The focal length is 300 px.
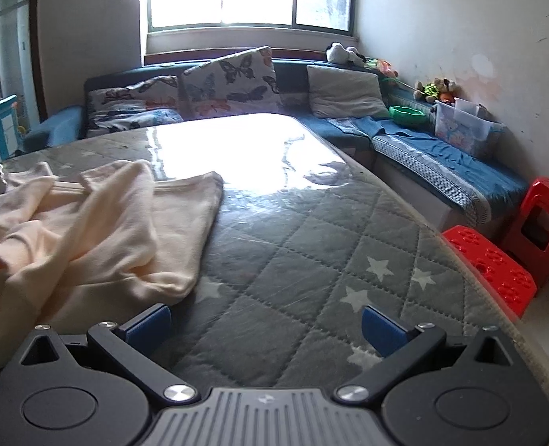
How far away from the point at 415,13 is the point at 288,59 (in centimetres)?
114.5

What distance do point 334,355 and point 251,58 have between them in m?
1.922

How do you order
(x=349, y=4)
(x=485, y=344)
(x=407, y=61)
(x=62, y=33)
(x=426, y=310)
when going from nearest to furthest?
(x=485, y=344), (x=426, y=310), (x=62, y=33), (x=407, y=61), (x=349, y=4)

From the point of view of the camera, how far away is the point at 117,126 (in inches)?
55.91

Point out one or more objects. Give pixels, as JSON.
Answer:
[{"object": "clear storage box", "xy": [465, 127]}]

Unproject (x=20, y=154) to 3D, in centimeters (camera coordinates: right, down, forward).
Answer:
(-118.4, -34.1, 98.4)

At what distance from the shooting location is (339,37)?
96.52 inches

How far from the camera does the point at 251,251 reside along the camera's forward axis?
225mm

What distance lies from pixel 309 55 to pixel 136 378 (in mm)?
2696

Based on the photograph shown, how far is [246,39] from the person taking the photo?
2.244 m

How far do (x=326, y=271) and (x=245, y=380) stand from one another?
0.101 m

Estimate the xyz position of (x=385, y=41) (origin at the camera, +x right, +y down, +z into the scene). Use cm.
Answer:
(100.2, -162.8, 215.8)

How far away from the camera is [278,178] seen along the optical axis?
333 millimetres

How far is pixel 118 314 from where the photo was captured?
147mm

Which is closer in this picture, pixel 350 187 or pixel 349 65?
pixel 350 187

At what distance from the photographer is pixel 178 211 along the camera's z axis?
26.5 cm

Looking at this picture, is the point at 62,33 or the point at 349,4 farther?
the point at 349,4

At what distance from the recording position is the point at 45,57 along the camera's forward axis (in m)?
1.338
